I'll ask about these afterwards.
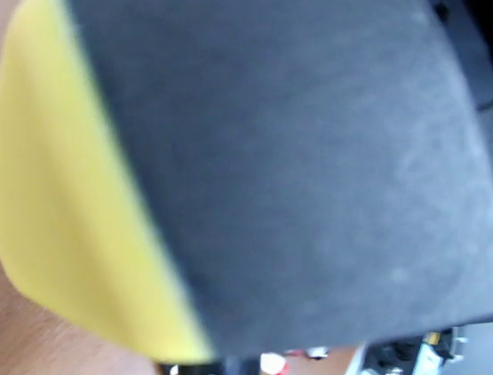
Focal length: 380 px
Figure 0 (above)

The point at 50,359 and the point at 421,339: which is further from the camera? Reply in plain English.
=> Of the two, the point at 50,359 and the point at 421,339, the farther is the point at 421,339.
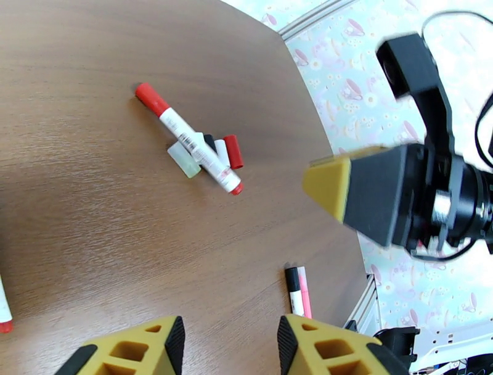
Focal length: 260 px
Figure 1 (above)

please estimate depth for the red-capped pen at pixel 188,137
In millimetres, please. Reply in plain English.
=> The red-capped pen at pixel 188,137 appears at a camera distance of 238 millimeters.
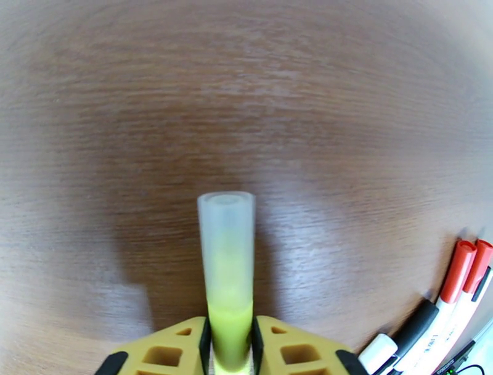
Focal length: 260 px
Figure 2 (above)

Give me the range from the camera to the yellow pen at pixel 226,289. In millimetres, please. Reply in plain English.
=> In this image, the depth of the yellow pen at pixel 226,289 is roughly 72 millimeters.
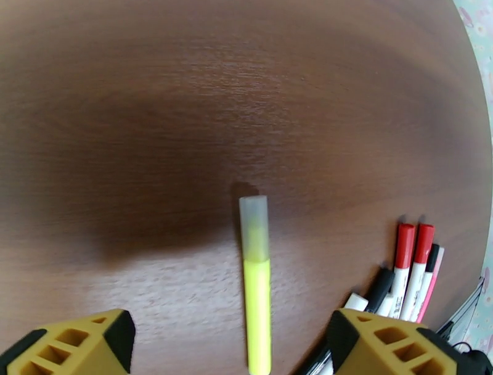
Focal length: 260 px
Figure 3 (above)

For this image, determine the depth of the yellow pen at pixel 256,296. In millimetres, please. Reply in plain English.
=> The yellow pen at pixel 256,296 is at a depth of 145 millimeters.
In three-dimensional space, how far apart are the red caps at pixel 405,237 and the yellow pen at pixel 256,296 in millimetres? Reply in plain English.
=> A string stretched from the red caps at pixel 405,237 to the yellow pen at pixel 256,296 would measure 137 millimeters.
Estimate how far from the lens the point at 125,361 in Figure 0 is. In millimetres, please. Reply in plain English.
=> The point at 125,361 in Figure 0 lies at roughly 208 millimeters from the camera.
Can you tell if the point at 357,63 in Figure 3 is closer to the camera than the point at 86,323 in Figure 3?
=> no
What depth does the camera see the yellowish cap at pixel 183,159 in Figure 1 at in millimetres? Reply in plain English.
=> From where the picture was taken, the yellowish cap at pixel 183,159 in Figure 1 is about 247 millimeters away.
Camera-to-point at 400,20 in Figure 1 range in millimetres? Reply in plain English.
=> The point at 400,20 in Figure 1 sits 453 millimeters from the camera.
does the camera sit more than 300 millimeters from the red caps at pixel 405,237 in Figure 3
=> no
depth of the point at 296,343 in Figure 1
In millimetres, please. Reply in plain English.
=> The estimated depth of the point at 296,343 in Figure 1 from the camera is 71 millimeters.
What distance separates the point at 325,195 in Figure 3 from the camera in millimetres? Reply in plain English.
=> Relative to the camera, the point at 325,195 in Figure 3 sits at a depth of 162 millimeters.
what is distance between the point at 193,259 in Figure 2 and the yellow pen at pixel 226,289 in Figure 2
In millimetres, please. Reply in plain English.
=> A string stretched from the point at 193,259 in Figure 2 to the yellow pen at pixel 226,289 in Figure 2 would measure 16 millimeters.
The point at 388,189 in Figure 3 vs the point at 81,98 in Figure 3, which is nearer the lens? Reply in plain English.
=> Weighing the point at 388,189 in Figure 3 against the point at 81,98 in Figure 3 for camera distance, the nearer is the point at 81,98 in Figure 3.
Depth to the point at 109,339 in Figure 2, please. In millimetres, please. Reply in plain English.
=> Measured from the camera, the point at 109,339 in Figure 2 is 85 millimeters away.
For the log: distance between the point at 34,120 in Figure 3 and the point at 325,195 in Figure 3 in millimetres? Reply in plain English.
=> Measured in 3D, the distance from the point at 34,120 in Figure 3 to the point at 325,195 in Figure 3 is 185 millimeters.
